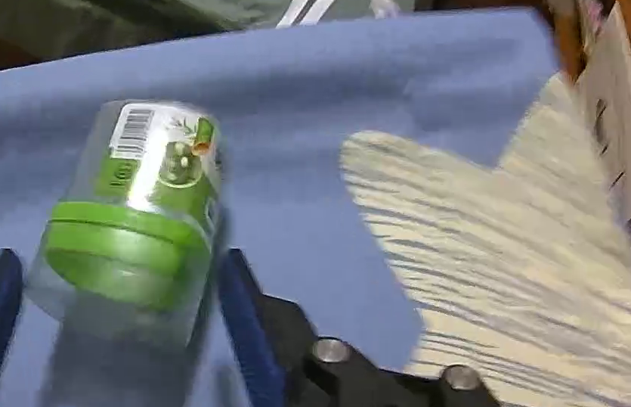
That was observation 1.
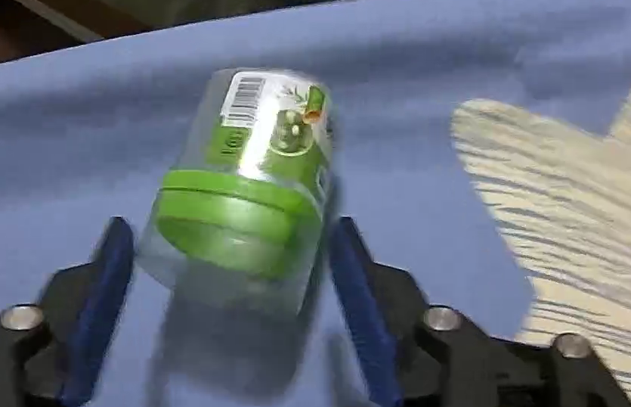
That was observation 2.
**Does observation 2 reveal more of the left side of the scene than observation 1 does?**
yes

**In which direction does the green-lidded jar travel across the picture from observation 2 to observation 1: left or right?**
left

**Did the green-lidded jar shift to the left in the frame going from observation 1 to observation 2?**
no

